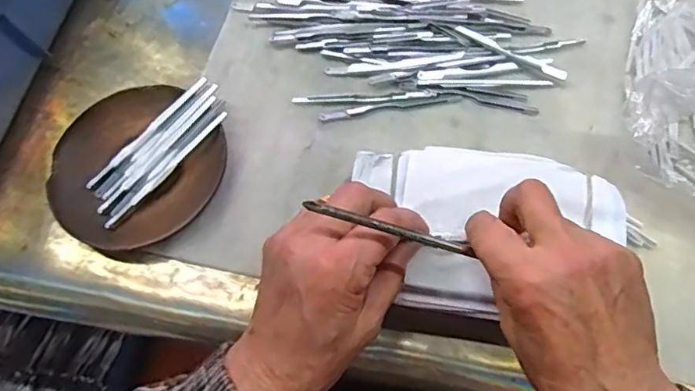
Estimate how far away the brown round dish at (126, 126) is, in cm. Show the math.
Edges: (50, 168), (226, 168)
Real size ≈ 11.9 cm
Size in pixels = 226 − 50 = 176 px
Focal length ≈ 550 px
Distance from the camera = focal length × real size / size in pixels = 550 × 11.9 / 176 = 37.2 cm
